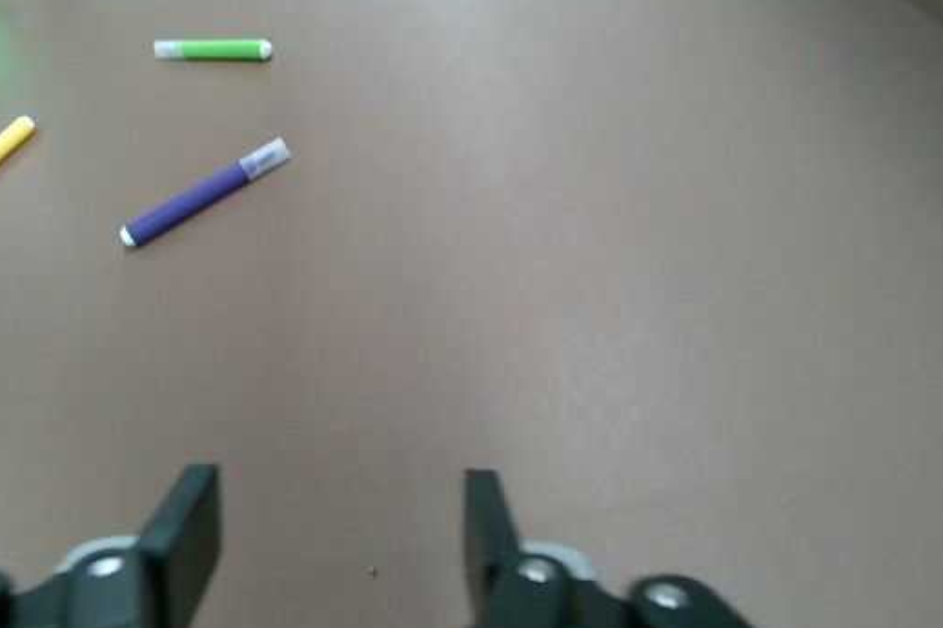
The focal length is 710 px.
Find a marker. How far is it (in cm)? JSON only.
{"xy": [261, 162], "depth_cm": 51.0}
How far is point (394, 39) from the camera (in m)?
0.592
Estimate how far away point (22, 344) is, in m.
0.456
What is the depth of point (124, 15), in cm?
76.1
